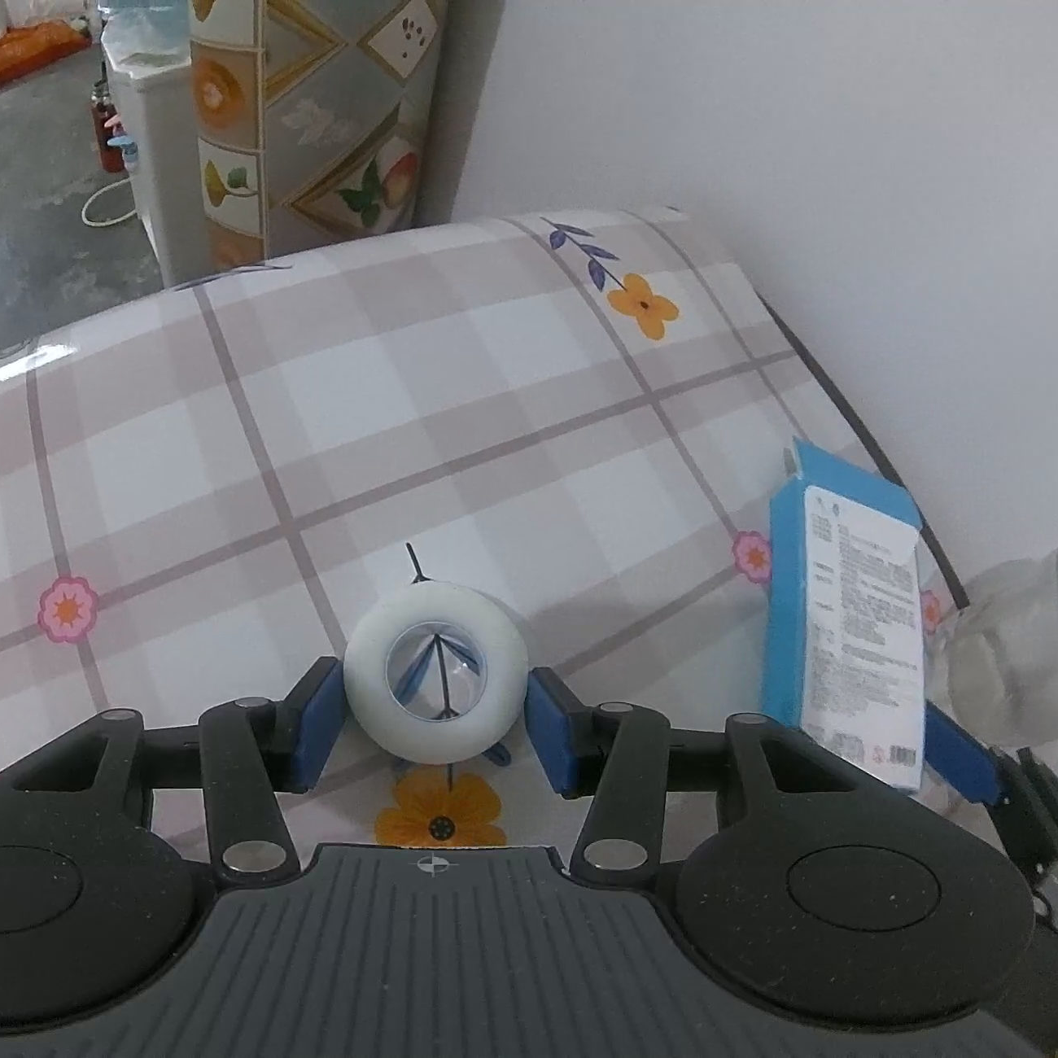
Side to side, the width of the tape roll is about five centimetres.
Along the camera's viewing axis, the tape roll is fifteen centimetres out.
